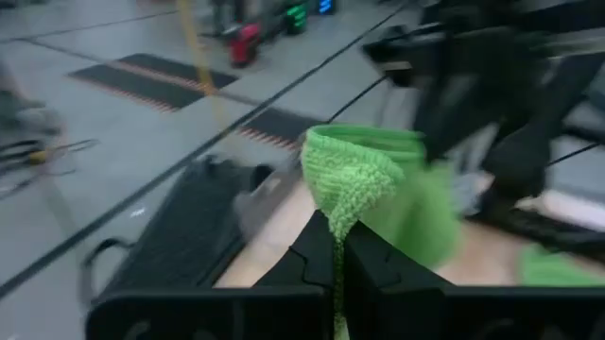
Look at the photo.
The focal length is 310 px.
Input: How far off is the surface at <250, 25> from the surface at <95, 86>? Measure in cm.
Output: 173.8 centimeters
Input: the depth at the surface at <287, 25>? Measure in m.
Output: 4.342 meters
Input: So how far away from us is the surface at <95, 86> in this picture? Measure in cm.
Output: 285.3 centimeters
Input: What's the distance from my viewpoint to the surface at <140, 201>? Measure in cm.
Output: 170.7 centimeters
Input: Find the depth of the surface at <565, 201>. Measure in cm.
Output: 60.0 centimeters
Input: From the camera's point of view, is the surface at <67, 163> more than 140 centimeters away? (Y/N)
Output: Y
